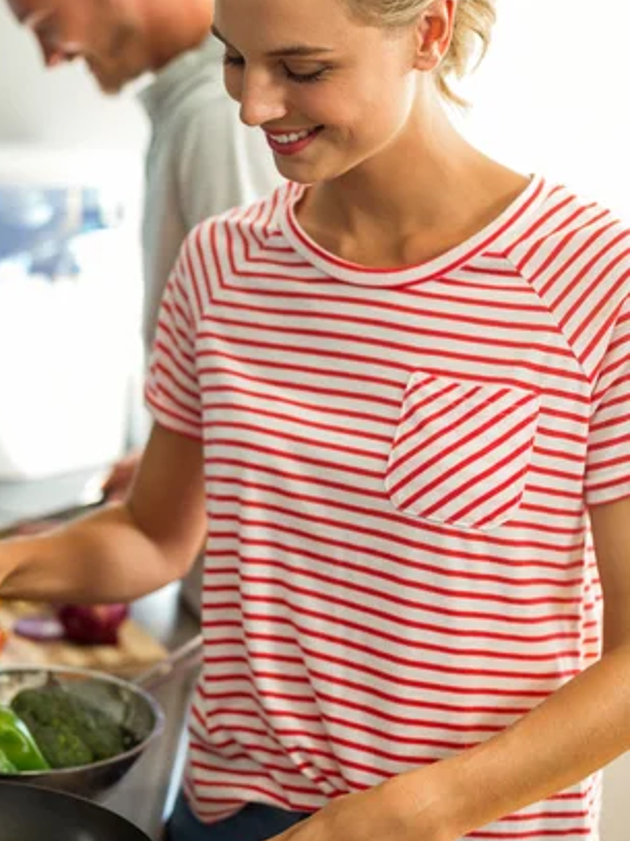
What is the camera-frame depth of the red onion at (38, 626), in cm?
194.5
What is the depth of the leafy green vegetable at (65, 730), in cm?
150.0
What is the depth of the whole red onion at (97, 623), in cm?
189.5
